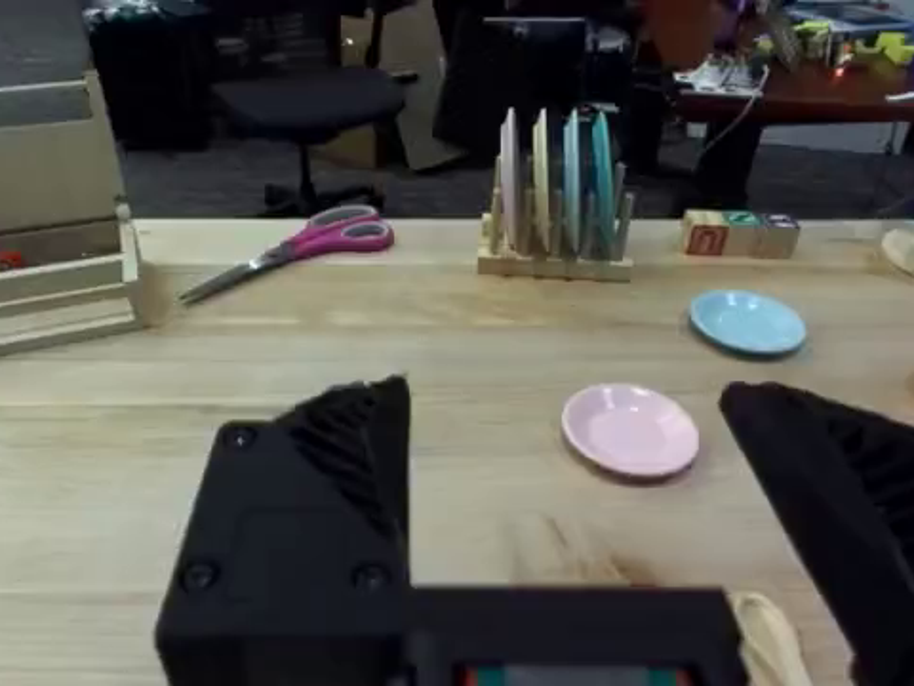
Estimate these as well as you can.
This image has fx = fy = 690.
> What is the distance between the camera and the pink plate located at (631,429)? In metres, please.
0.421
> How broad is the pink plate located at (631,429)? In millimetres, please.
79
